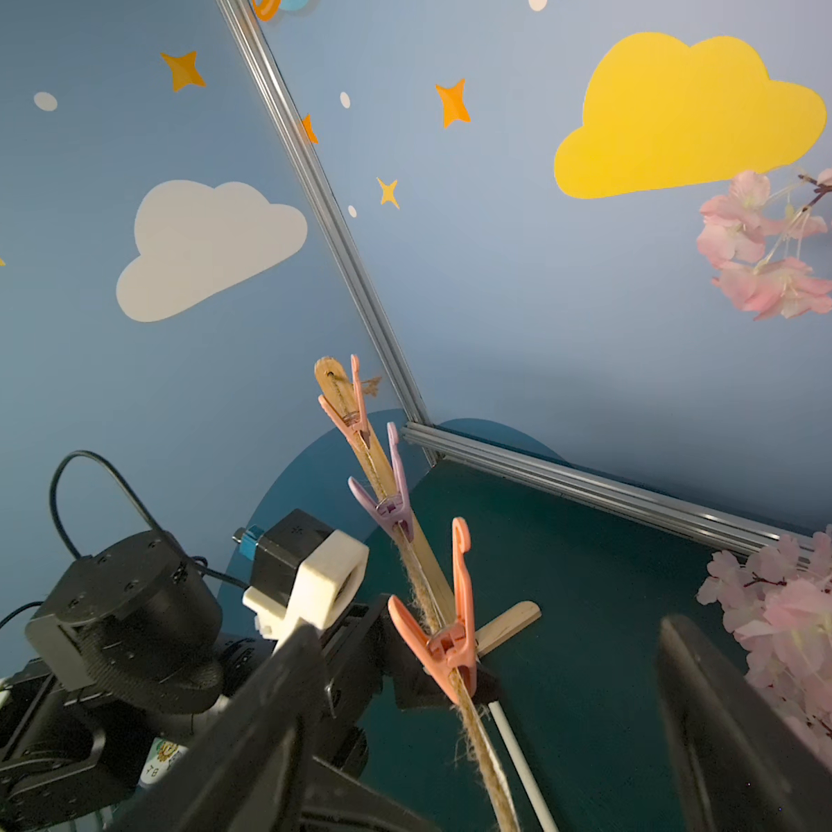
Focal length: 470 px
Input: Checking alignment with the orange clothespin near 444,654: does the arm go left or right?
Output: Left.
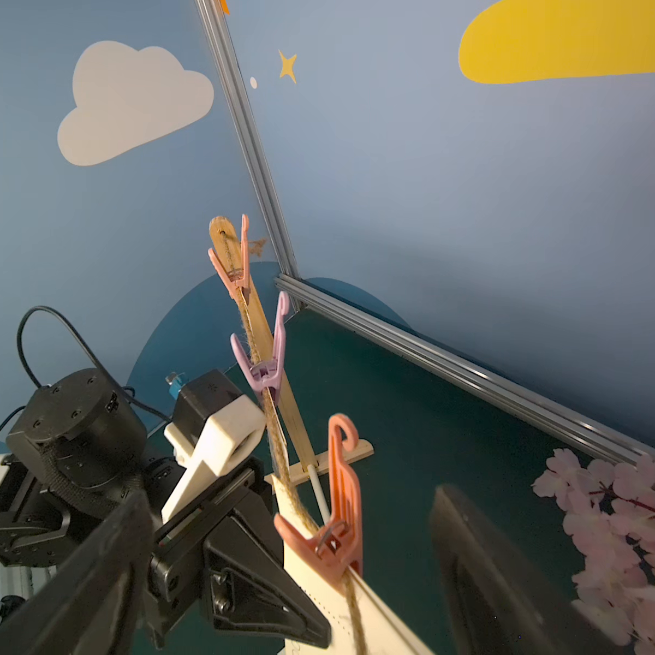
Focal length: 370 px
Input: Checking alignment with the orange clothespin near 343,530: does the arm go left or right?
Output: Right.
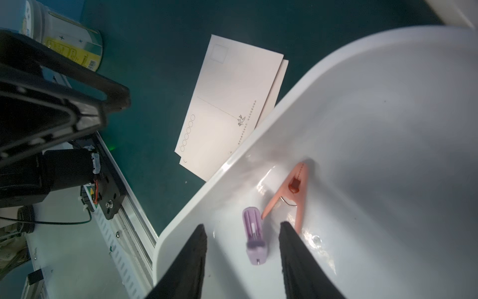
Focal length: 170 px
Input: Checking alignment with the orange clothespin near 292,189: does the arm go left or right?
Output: Right.
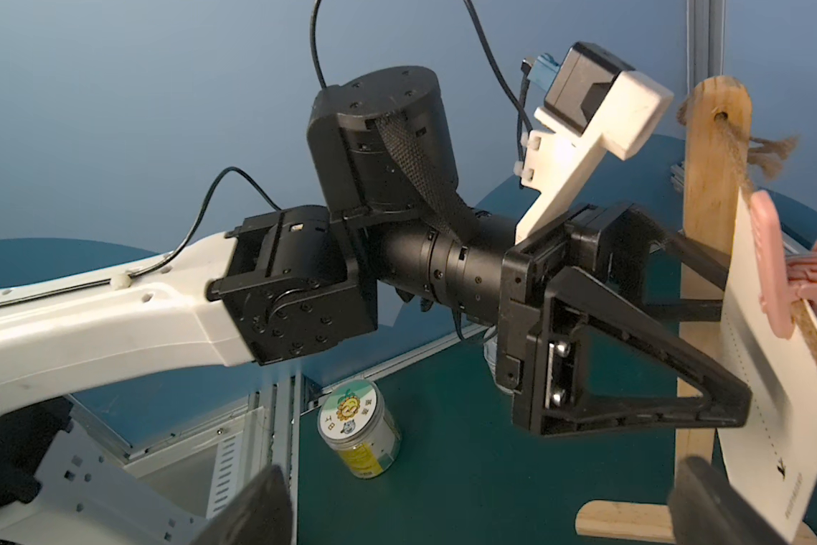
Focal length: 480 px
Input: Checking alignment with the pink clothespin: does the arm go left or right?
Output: Right.
